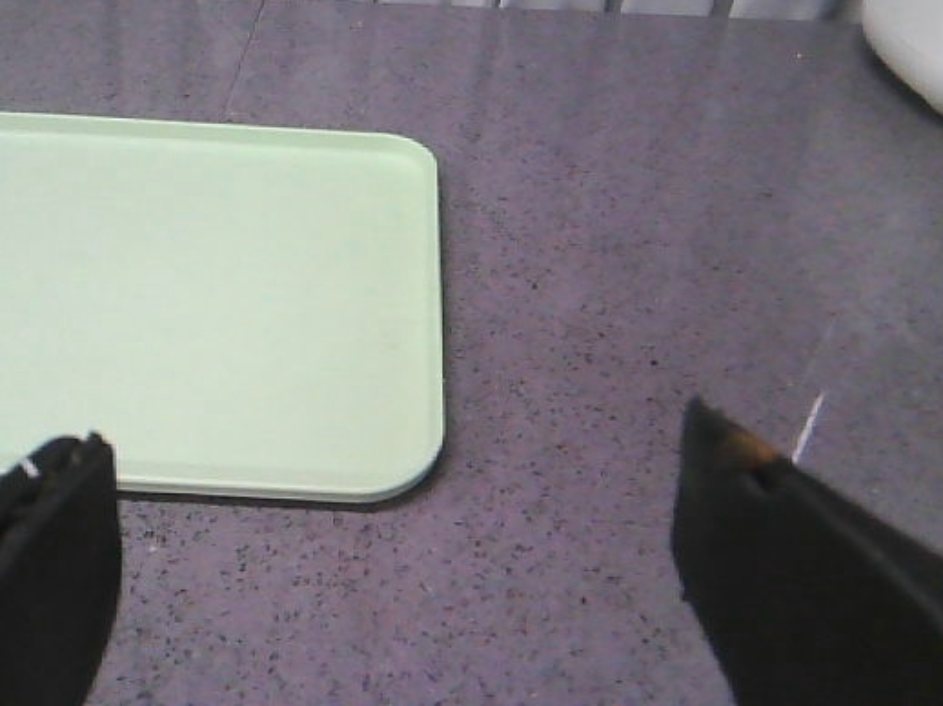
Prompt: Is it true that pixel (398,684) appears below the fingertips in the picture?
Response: yes

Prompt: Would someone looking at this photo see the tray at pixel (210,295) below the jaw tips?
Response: no

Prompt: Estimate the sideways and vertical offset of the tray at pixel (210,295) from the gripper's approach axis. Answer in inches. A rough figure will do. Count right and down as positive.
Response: (-3, 4)

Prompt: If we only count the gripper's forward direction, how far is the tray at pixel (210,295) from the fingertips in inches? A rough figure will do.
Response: 12

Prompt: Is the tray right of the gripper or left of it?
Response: left

